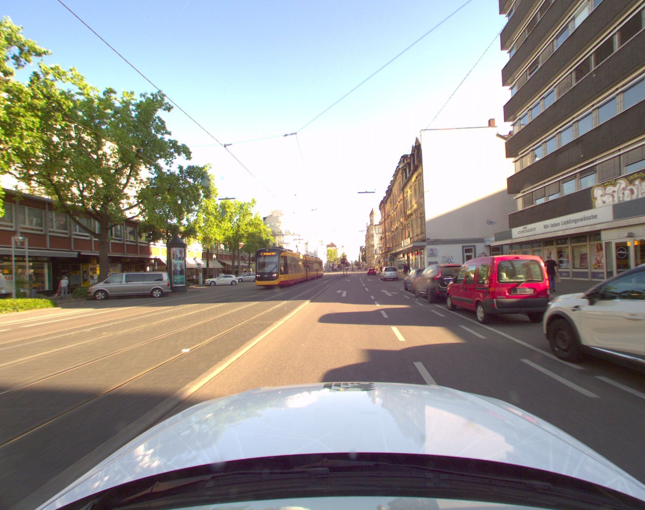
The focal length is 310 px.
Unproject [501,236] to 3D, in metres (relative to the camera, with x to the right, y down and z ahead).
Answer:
(15.17, -1.51, 24.91)

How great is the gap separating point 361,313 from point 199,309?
917 cm

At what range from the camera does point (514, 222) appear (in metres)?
24.0

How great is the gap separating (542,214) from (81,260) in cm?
4112

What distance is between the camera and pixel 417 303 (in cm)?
1336

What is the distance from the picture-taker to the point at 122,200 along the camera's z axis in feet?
85.1

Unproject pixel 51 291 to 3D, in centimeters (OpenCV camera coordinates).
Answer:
(-2383, 327, 2919)

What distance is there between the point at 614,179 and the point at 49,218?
39425mm

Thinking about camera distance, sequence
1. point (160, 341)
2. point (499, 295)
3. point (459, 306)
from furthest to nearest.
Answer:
point (459, 306) > point (160, 341) > point (499, 295)

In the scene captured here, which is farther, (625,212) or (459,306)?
(625,212)

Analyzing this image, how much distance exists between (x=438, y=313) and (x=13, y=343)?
13.4 m

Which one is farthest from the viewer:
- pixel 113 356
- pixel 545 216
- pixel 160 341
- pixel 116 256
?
pixel 116 256

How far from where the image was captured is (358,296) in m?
17.8

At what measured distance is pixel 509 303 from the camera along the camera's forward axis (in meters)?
7.29

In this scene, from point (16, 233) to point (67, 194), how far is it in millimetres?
4729

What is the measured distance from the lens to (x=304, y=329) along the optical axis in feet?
27.6

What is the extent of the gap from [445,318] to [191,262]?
157 ft

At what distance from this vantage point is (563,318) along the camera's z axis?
469 centimetres

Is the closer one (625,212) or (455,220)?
(625,212)

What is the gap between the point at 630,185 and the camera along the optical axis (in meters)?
13.6

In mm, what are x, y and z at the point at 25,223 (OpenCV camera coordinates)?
(-22499, -2278, 25447)

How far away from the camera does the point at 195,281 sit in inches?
1820

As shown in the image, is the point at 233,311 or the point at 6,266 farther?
the point at 6,266
